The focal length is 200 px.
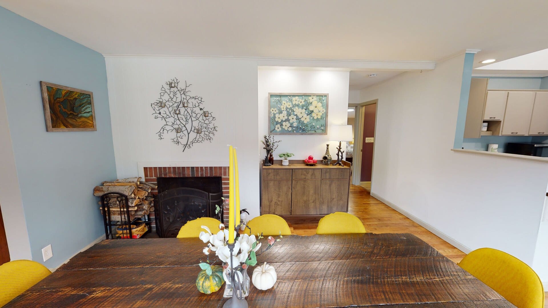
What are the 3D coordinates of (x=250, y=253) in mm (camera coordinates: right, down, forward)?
(-100, 426, 858)

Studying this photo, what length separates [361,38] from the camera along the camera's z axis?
2.12 meters

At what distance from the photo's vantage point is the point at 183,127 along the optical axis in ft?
9.11

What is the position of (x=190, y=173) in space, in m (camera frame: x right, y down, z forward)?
(-1.20, 0.29, 2.86)

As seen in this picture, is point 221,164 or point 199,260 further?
point 221,164

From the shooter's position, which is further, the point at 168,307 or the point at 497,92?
the point at 497,92

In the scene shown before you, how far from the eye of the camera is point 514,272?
1.04m

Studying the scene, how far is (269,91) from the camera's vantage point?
333 centimetres

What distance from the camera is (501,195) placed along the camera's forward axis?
207cm

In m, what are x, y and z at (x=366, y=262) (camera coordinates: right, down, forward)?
(0.53, 0.63, 1.16)

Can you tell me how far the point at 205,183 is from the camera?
9.49ft

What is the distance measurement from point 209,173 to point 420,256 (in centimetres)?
249

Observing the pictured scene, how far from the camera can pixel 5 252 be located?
1.72 meters

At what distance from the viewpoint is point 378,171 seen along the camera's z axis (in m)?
4.21

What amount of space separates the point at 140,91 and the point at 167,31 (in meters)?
1.08

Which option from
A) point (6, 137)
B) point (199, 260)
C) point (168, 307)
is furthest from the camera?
point (6, 137)

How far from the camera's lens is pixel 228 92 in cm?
276

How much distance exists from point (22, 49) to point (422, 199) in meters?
4.88

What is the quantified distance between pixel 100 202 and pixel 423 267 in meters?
3.25

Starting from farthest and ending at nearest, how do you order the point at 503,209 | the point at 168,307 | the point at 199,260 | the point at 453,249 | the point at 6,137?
the point at 453,249
the point at 503,209
the point at 6,137
the point at 199,260
the point at 168,307

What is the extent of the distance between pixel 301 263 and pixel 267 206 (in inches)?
80.5

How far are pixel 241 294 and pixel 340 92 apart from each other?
3296 millimetres
